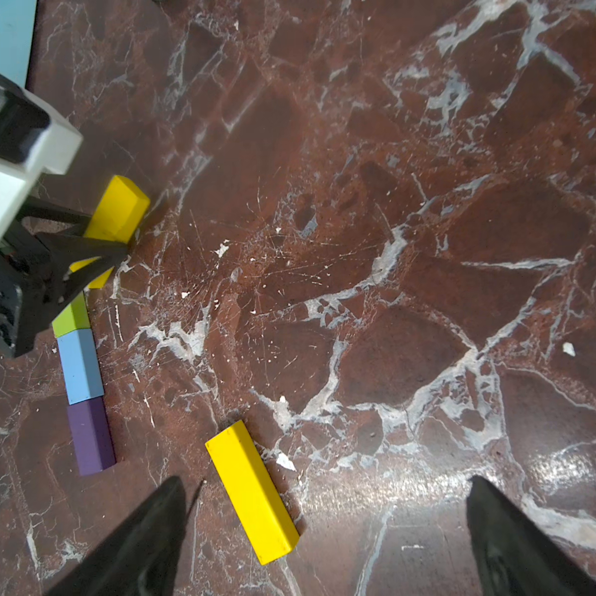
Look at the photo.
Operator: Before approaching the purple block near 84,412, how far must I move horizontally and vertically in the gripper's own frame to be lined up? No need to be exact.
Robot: Left 22 cm, then down 13 cm
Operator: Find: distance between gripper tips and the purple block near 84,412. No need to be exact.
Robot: 30 cm
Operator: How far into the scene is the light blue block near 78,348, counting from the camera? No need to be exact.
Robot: 31 cm
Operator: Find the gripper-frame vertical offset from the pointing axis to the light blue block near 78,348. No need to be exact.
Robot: Down 9 cm
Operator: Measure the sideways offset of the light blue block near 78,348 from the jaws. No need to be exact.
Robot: Left 23 cm
